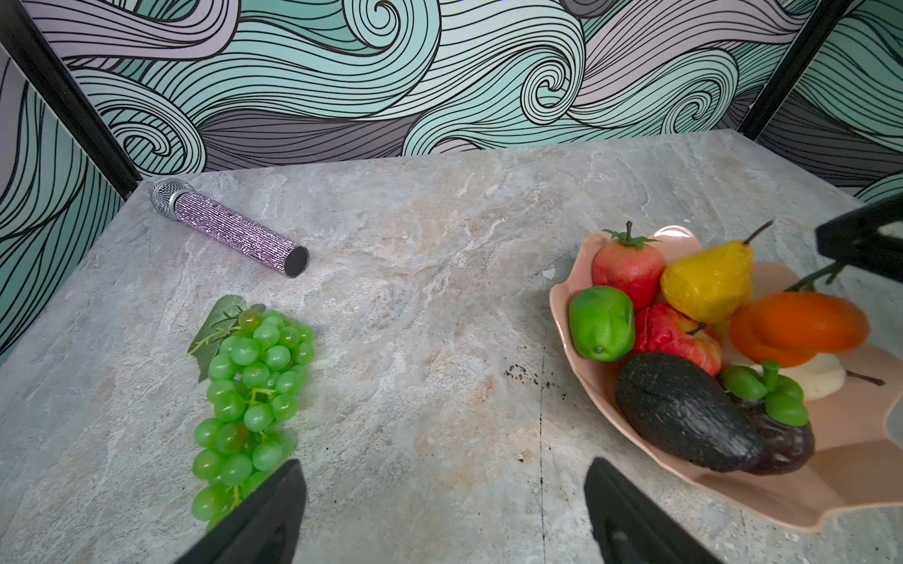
Input: The sparkly tube at 202,212 sits on which side of the fingers, left or right?
Output: Left.
Input: quick check: the red apple at 669,333 left or right of the tool tip
Output: Right.
Input: What distance along the pointing axis separates the jaws from the red apple at 669,333? No need to be exact.
Output: 14 cm.
Input: gripper to the dark avocado at 675,404: go left or go right?
Output: Right.
Input: Along the tool's pointing axis, how far past the tip is the dark avocado at 675,404? No need to be exact.
Output: 8 cm.
Input: Robot self-check: advance 20 cm in gripper direction; still short of the sparkly tube at 202,212? (yes/no)
Output: Yes.
